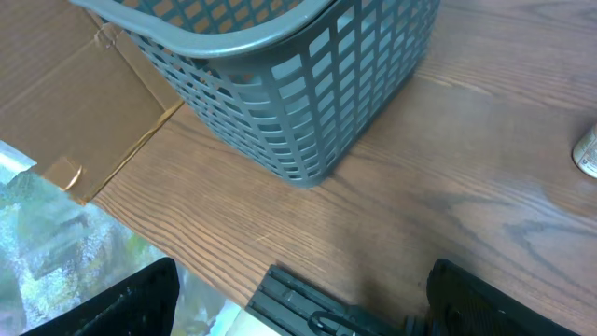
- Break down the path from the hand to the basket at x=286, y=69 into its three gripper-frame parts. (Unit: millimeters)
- 10 mm to the left, 38 mm up and 166 mm forward
